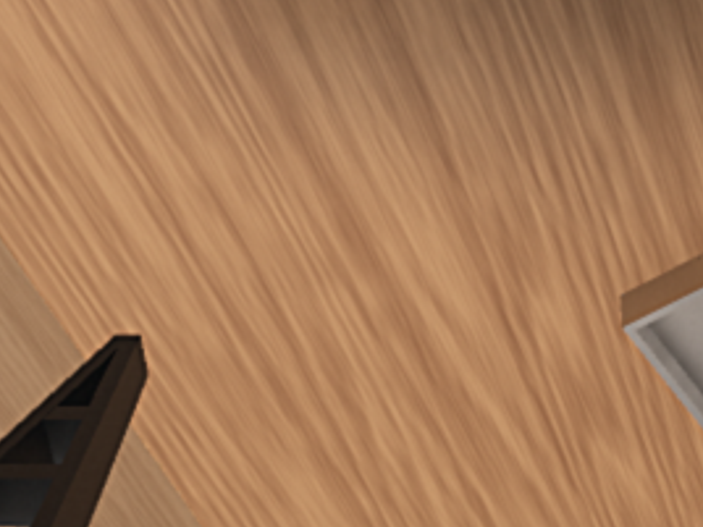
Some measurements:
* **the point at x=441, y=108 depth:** 26.4 centimeters
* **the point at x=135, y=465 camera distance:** 127.3 centimeters
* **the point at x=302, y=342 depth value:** 30.9 centimeters
